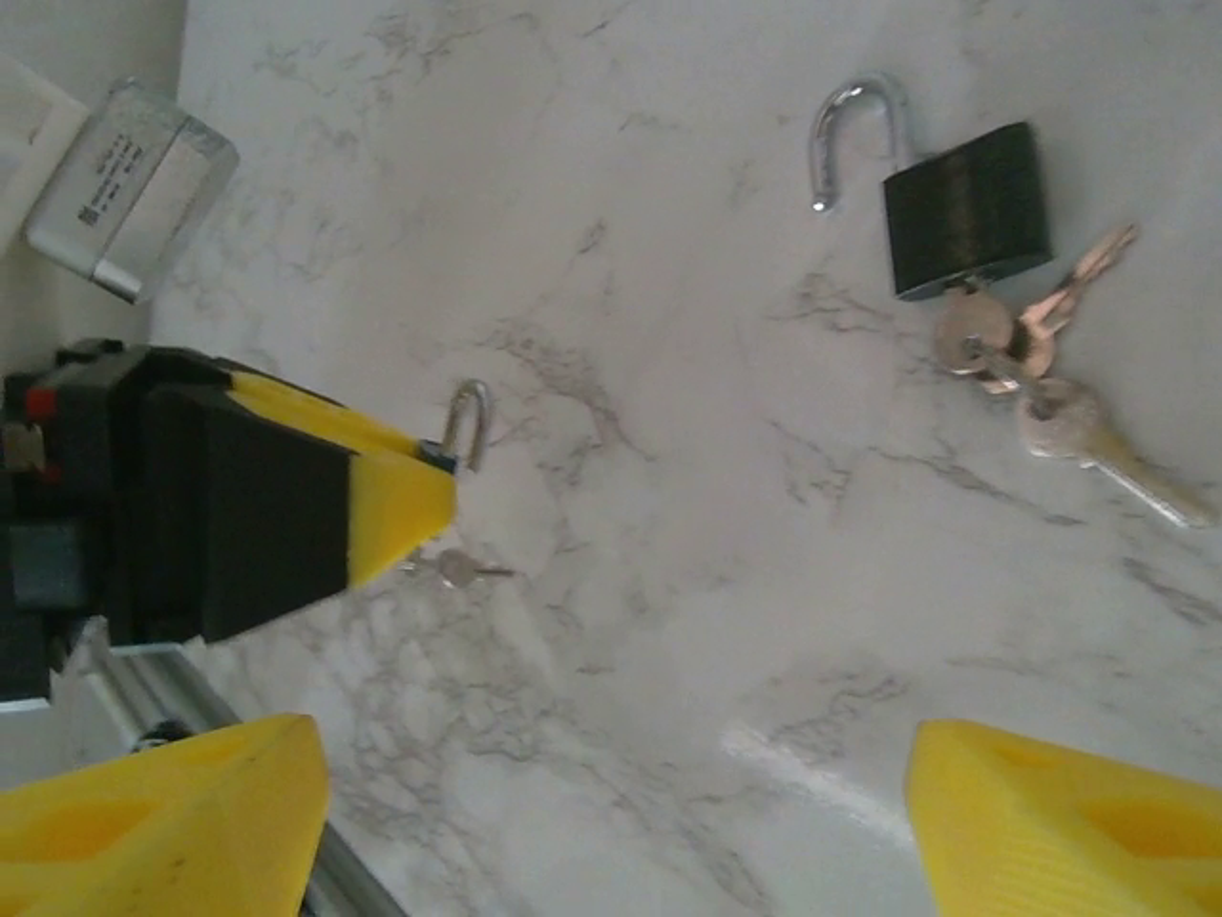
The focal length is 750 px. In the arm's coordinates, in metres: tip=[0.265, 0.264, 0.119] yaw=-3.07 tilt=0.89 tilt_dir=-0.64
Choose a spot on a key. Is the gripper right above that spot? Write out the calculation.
Key: pixel (1075, 430)
Spot straight below the gripper: (933, 660)
Gap right in the picture ≈ 0.032 m
Gap up in the picture ≈ 0.049 m
Picture right, in the arm's axes = (cos(yaw), sin(yaw)) = (cos(-3.07), sin(-3.07)) = (-0.997, -0.072)
Picture up, in the arm's axes = (-sin(yaw), cos(yaw)) = (0.072, -0.997)
Move = gap right × picture right + gap up × picture up = 0.032 × (-0.997, -0.072) + 0.049 × (0.072, -0.997) = (-0.028, -0.051) m
Goal = tip + move = (0.265, 0.264) + (-0.028, -0.051) = (0.237, 0.213) m
Distance to move = √((-0.028)² + (-0.051)²) = 0.058 m
Lined up (within 0.02 m)? 0.058 ≥ 0.02, so no
